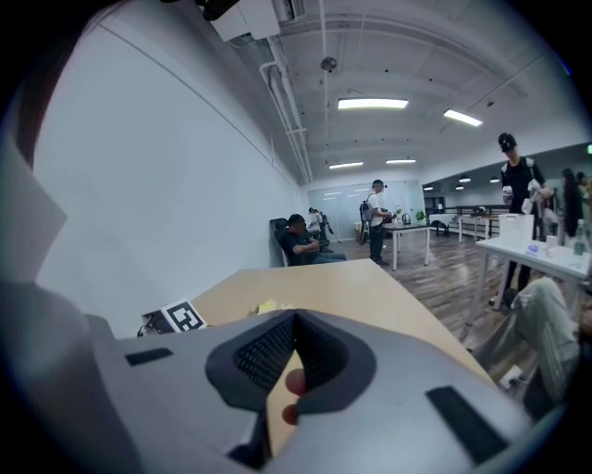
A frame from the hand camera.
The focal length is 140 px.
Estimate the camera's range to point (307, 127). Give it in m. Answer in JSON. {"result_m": 3.171}
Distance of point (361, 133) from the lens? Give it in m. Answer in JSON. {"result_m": 3.491}
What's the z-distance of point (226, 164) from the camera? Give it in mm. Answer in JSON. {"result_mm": 1039}
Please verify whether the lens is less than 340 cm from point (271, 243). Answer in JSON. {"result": true}
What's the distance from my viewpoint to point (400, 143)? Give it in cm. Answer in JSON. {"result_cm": 366.3}
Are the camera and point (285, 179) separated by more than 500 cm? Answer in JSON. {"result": false}
